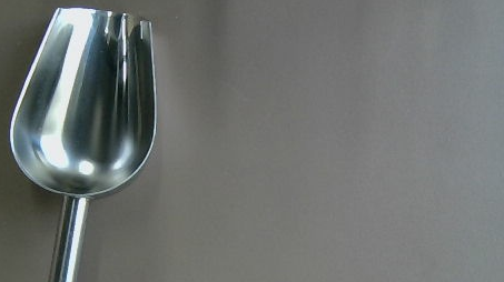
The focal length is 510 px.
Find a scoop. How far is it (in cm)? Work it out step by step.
Pixel: (81, 139)
Endpoints: (11, 146), (122, 187)
Size in pixels = sqrt((122 - 11)^2 + (187 - 146)^2) = 118 px
Physical size ≈ 7.6 cm
Depth = focal length * physical size / size in pixels = 510 * 7.6 / 118 = 32.8 cm
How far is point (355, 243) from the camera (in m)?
0.397
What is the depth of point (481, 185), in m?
0.399
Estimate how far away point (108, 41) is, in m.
0.366
